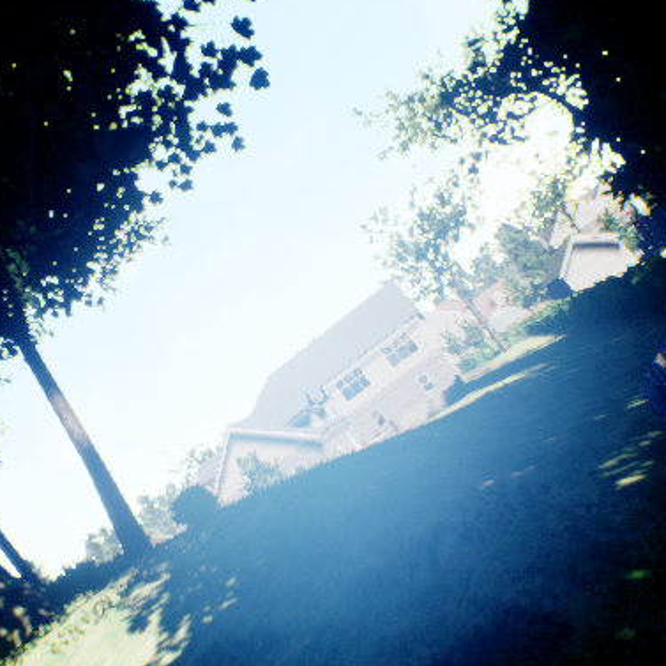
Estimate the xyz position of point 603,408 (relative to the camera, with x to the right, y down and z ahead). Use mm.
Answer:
(4732, 1365, 10392)

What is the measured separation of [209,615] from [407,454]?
5985 millimetres

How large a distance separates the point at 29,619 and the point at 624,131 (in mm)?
28123

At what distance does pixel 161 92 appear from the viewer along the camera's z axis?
13.6 meters

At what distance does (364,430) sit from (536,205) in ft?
132

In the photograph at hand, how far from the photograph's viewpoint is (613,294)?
2839 cm

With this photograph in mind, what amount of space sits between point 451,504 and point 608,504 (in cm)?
298

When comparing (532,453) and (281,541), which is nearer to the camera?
(532,453)

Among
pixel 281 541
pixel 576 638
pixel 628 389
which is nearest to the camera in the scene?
pixel 576 638

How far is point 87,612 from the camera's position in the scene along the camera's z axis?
11611mm

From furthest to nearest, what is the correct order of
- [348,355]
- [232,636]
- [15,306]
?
1. [348,355]
2. [15,306]
3. [232,636]

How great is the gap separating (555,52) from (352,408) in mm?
30788

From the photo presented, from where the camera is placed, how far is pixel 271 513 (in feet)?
39.0

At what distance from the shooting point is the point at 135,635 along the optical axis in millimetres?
9393

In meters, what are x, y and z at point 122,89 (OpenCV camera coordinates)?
(-4.98, -5.73, 13.20)

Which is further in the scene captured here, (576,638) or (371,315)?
(371,315)

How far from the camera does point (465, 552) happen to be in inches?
262

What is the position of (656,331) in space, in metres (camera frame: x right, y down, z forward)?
(11.14, -0.01, 20.72)

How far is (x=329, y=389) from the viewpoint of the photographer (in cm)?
5011

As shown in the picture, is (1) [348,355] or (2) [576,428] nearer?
(2) [576,428]

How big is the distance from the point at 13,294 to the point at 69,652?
1108 cm

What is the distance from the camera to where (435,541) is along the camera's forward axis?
24.6 ft

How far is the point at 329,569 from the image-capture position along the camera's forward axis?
848 cm
